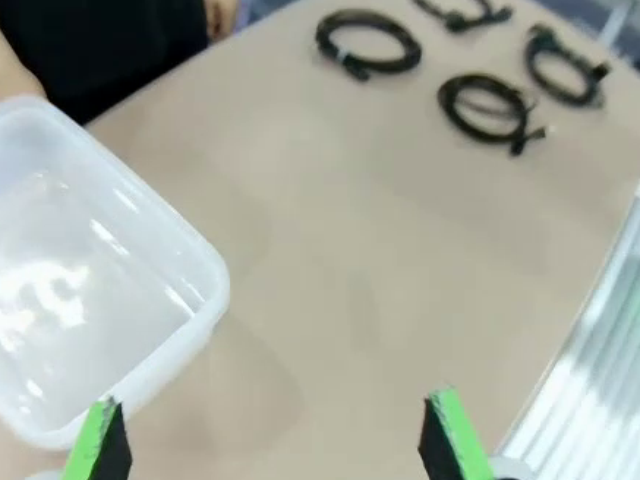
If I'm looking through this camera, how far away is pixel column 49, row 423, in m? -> approx. 0.416 meters
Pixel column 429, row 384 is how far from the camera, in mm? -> approx. 500 millimeters
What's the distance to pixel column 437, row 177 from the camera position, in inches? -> approx. 25.3 inches
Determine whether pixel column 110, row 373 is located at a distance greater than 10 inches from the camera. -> yes
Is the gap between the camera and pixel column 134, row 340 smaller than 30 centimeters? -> no
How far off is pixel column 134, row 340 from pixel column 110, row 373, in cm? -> approx. 4.0 centimeters
